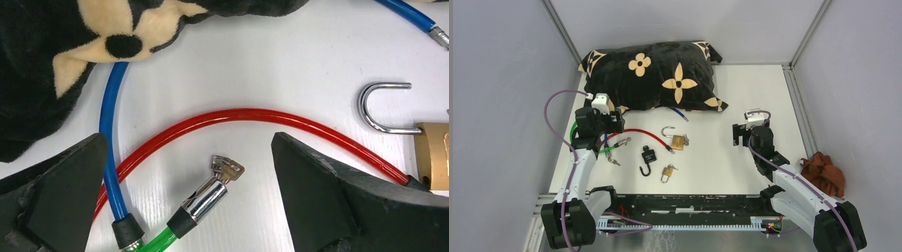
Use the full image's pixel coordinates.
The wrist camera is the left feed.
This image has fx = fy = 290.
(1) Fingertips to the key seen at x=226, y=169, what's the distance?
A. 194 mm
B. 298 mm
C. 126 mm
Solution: C
